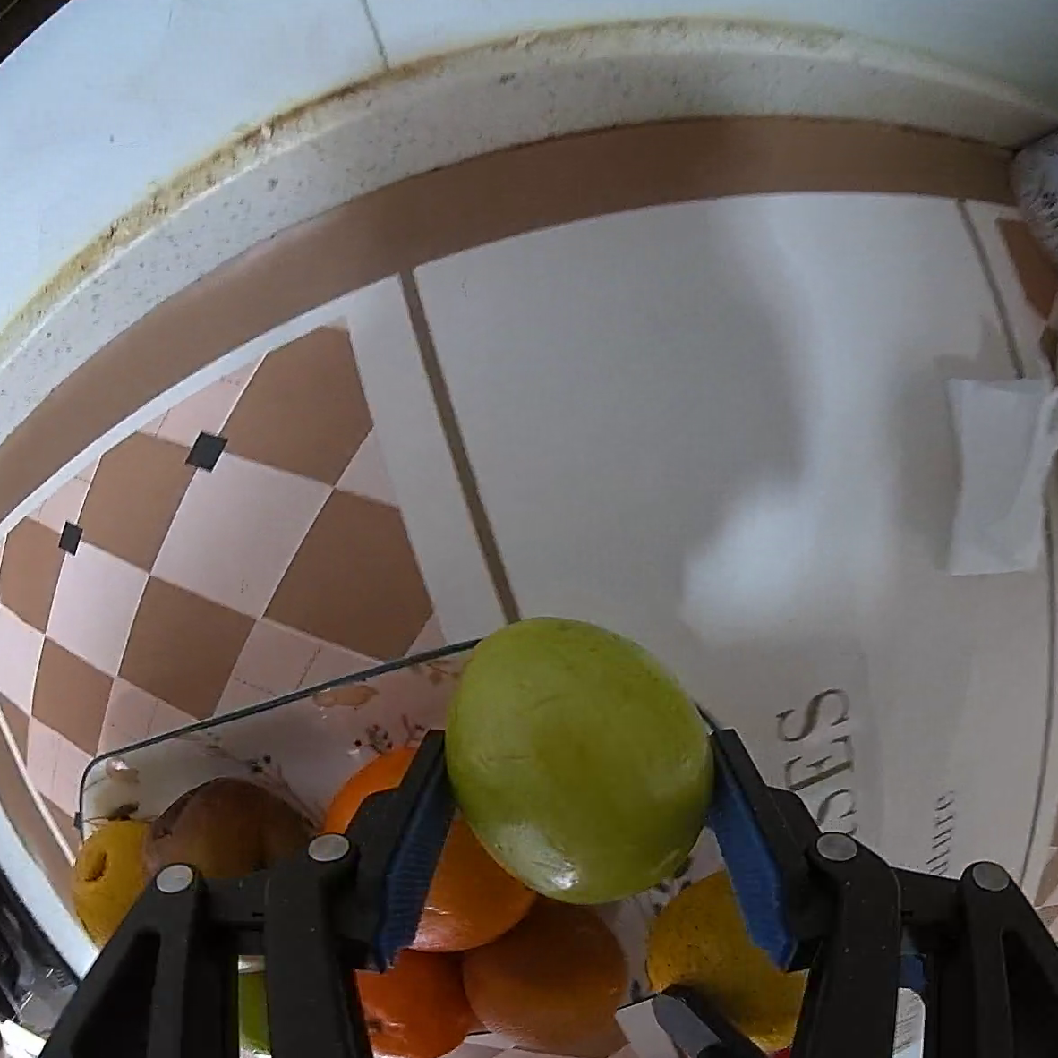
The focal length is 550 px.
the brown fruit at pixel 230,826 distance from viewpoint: 0.126 metres
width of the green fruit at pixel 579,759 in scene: 0.051 metres
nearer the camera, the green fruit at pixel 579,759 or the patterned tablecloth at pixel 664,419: the green fruit
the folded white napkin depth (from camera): 0.150 metres
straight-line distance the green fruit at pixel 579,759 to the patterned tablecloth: 0.109 metres
